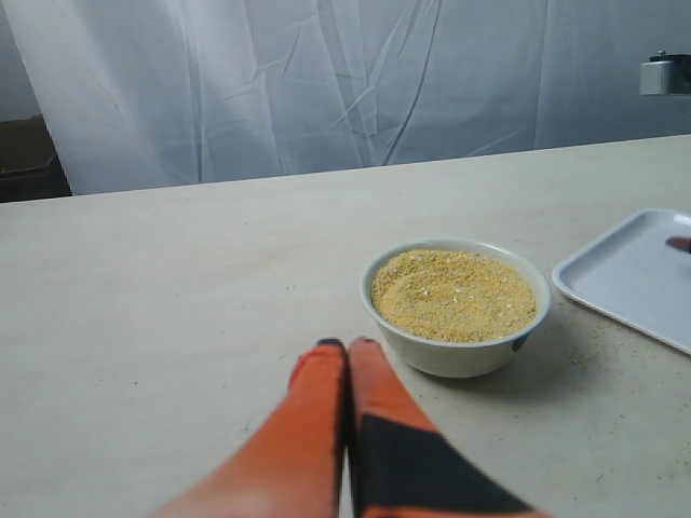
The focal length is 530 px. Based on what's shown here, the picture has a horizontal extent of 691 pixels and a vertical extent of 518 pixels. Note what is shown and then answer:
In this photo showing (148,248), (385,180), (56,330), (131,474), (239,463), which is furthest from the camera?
(385,180)

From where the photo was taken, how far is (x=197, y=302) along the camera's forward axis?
0.483 m

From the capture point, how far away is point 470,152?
84.4cm

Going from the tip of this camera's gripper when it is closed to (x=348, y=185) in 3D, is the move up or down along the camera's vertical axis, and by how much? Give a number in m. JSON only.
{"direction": "up", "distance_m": 0.096}

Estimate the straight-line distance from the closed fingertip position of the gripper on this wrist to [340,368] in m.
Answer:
0.019

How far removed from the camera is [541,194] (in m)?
0.613

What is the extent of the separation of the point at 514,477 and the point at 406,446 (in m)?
0.273

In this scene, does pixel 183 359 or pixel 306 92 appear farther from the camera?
pixel 306 92

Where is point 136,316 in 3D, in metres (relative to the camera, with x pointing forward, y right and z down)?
(0.473, -0.183, 0.072)

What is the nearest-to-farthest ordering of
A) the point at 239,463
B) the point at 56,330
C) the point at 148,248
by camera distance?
the point at 239,463 < the point at 56,330 < the point at 148,248

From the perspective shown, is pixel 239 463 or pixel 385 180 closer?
pixel 239 463

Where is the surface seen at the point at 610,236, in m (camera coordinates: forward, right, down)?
(0.503, 0.251, 0.002)

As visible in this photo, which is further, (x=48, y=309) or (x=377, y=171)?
(x=377, y=171)

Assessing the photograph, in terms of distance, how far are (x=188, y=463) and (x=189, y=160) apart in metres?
0.579

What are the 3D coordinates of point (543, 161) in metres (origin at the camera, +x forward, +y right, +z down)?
(0.692, 0.259, -0.096)

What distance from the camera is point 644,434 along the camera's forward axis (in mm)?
328

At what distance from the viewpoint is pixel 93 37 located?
2.426 feet

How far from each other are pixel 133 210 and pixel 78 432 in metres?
0.345

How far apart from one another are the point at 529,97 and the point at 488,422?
1.944 ft

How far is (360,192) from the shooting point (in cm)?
65.9

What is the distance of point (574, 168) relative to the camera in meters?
0.664

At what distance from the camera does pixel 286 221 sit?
23.81 inches

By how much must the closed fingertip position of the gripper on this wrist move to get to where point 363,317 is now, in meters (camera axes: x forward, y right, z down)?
(0.324, 0.015, 0.037)

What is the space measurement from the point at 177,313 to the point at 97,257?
6.18 inches

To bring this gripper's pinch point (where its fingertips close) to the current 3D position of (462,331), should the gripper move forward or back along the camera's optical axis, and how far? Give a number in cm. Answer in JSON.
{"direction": "forward", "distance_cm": 25.0}

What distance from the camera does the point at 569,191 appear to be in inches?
24.16

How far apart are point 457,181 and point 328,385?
593 mm
